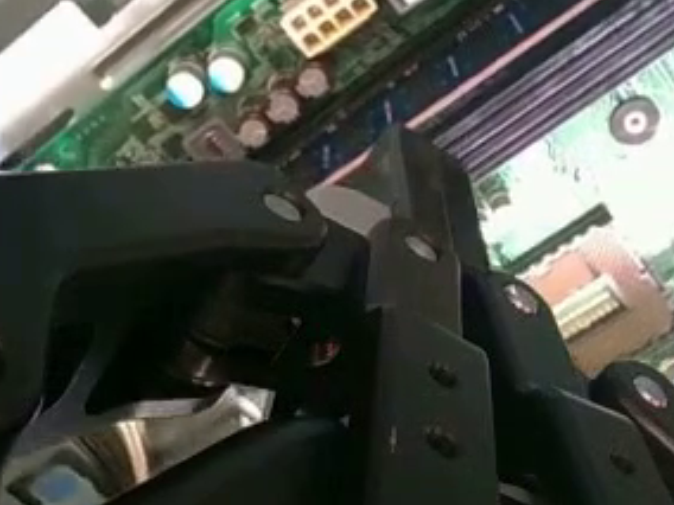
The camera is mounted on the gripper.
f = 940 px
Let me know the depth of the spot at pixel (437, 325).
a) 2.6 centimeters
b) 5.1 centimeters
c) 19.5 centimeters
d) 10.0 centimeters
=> d
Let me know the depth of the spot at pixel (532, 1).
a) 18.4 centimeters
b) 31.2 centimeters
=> a
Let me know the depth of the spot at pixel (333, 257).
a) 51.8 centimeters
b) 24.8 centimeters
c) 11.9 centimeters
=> c
